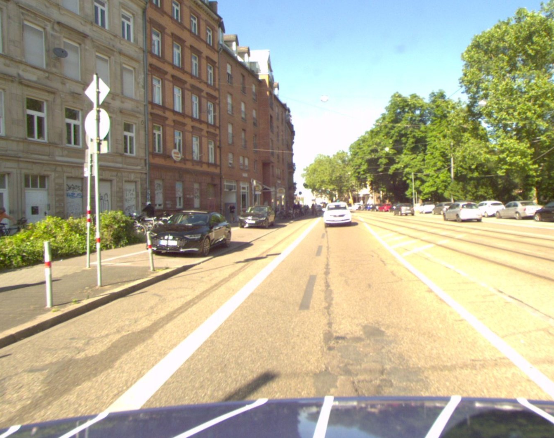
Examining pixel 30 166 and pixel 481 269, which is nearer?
pixel 481 269

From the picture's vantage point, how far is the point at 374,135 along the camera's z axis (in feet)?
206

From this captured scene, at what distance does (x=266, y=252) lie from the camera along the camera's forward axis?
1425 cm

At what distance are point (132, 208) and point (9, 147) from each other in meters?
7.46

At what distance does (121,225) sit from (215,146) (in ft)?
60.1

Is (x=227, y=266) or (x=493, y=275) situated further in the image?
(x=227, y=266)

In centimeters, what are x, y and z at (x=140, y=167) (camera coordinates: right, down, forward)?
(-826, -325, 2488)

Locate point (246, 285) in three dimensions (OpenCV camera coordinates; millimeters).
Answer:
(-572, 1429, 8367)

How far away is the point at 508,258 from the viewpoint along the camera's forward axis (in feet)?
32.6

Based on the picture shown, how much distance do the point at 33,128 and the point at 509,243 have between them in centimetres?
2155

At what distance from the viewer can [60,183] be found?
20.3 meters

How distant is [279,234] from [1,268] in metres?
14.2

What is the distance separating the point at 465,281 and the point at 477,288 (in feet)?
2.32

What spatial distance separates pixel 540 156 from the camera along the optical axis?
38.3 metres

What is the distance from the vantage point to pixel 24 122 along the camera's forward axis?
61.4 ft

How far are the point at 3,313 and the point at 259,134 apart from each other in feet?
121

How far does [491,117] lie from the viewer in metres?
34.6

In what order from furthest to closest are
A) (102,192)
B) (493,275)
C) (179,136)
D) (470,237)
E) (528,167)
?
(528,167), (179,136), (102,192), (470,237), (493,275)

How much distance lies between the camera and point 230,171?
3525cm

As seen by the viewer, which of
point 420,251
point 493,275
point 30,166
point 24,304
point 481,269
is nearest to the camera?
point 24,304

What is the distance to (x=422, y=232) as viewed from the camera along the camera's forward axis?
19286 millimetres

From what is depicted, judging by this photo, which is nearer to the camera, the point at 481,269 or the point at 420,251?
the point at 481,269

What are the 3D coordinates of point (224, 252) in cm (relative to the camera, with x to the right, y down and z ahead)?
(-182, 124, 1442)
